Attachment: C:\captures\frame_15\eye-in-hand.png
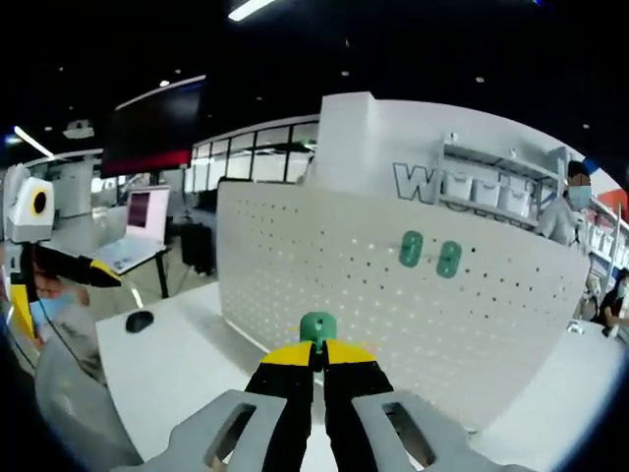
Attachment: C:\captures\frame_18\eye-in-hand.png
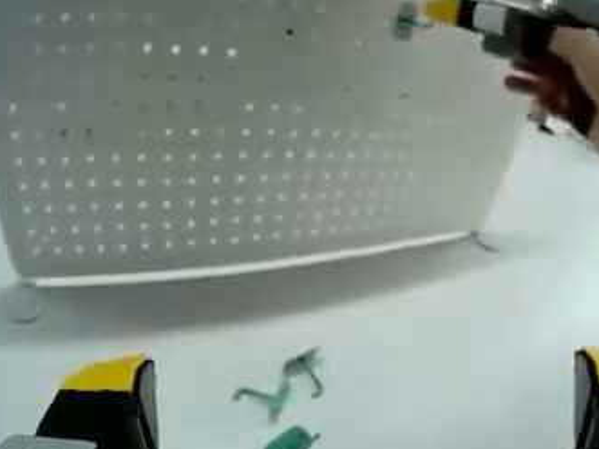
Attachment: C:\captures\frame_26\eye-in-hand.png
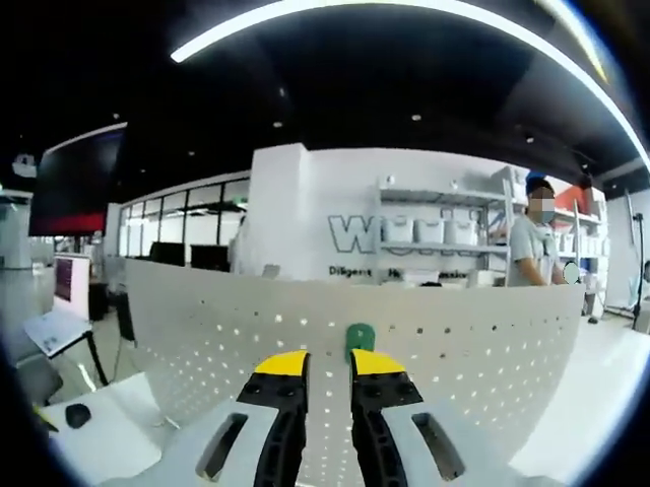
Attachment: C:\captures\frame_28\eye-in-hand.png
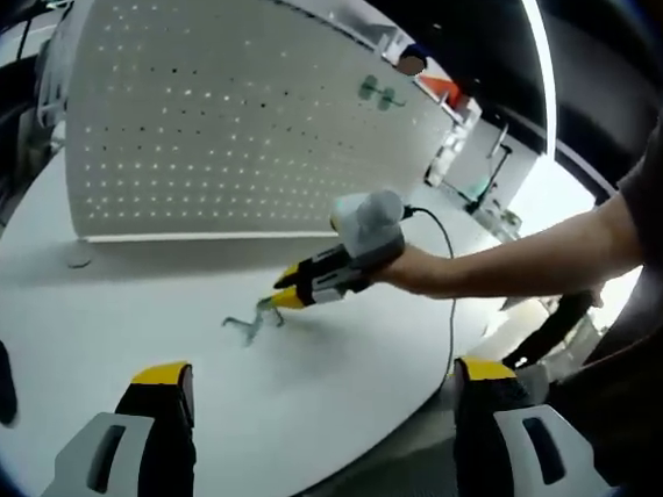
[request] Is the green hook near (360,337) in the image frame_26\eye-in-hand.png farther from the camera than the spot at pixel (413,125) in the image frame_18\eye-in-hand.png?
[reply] nope
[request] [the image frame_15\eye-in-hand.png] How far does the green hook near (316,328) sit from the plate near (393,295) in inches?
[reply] about 6.5 inches
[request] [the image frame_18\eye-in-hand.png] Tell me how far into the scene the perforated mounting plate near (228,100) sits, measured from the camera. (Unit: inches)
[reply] about 13.4 inches
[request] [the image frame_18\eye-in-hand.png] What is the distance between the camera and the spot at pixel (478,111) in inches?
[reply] about 18.6 inches
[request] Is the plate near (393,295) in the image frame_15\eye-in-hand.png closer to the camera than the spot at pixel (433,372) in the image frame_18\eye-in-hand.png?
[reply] yep
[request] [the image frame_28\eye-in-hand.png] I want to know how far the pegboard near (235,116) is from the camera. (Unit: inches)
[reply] about 10.6 inches
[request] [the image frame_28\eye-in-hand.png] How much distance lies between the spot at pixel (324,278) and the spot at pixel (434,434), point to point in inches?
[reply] about 10.9 inches
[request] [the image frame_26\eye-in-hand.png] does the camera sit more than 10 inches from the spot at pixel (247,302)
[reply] nope
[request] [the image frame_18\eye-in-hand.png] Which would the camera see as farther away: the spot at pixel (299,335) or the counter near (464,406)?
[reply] the spot at pixel (299,335)
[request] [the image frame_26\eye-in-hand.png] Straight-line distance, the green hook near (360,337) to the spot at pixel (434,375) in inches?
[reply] about 3.3 inches
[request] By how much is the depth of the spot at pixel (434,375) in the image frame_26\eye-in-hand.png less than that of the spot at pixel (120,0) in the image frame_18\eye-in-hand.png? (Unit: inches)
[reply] 3.7 inches
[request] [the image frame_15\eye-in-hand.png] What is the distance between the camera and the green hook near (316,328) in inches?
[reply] about 5.0 inches
